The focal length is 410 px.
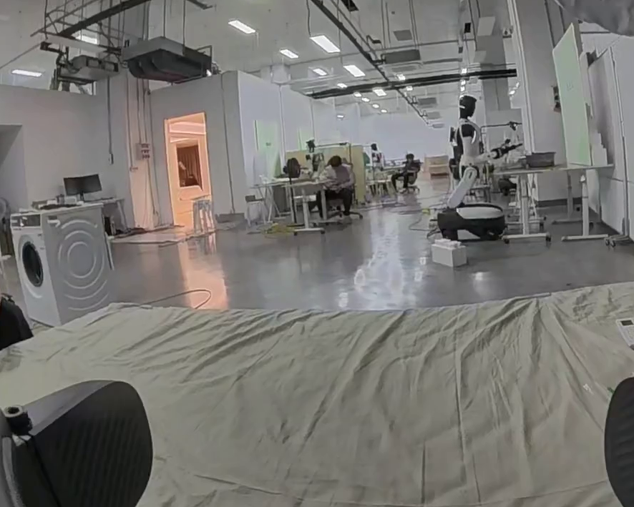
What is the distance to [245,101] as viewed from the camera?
24.497ft

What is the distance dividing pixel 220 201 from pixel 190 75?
266.4cm

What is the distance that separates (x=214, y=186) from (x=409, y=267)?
17.607 ft

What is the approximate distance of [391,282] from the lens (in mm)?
3193

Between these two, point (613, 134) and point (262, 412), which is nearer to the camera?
point (262, 412)

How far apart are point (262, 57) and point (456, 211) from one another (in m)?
6.108

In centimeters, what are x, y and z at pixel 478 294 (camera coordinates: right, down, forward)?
(105.9, 29.9, 255.3)

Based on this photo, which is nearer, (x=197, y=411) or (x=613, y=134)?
(x=197, y=411)

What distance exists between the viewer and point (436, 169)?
24.343 feet

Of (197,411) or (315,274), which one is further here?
(315,274)

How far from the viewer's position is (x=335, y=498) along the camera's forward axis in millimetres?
522

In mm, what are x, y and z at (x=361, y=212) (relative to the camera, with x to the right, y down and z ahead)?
(790, -731, 7267)

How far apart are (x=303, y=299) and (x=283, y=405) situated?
2267 mm

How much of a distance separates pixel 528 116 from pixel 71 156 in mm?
8465

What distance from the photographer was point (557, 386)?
2.152 ft

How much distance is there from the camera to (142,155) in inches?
316.31

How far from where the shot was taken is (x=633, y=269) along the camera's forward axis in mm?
2303

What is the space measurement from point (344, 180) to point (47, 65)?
6.763 meters

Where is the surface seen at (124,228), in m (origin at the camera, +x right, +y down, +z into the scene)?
(-3.945, -0.394, 7.774)

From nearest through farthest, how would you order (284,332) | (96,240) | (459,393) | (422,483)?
(422,483) → (459,393) → (284,332) → (96,240)

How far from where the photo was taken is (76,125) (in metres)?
7.297

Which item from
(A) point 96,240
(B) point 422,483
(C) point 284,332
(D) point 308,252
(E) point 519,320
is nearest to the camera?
(B) point 422,483

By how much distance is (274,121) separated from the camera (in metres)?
8.071
